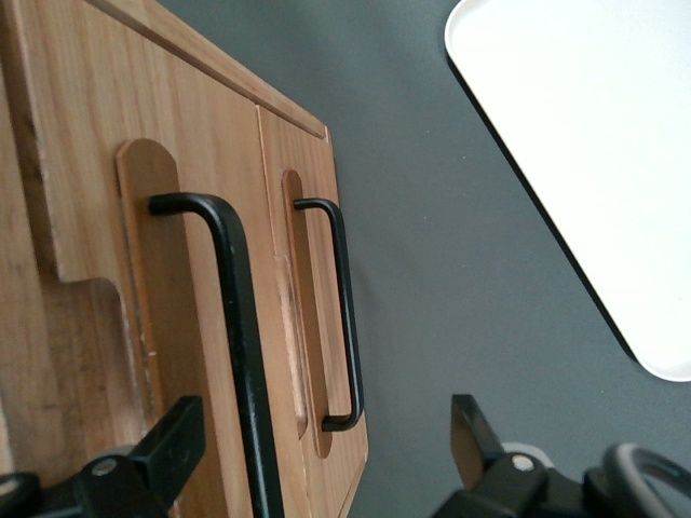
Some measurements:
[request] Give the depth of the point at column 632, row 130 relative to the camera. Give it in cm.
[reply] 34.7 centimetres
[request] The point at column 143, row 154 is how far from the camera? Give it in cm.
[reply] 15.4 centimetres
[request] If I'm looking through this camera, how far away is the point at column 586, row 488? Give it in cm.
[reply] 9.1 centimetres
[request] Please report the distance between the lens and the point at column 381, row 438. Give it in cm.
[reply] 43.8 centimetres
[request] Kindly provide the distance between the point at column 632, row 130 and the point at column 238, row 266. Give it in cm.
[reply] 35.8 centimetres
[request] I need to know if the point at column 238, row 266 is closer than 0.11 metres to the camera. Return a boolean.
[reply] False
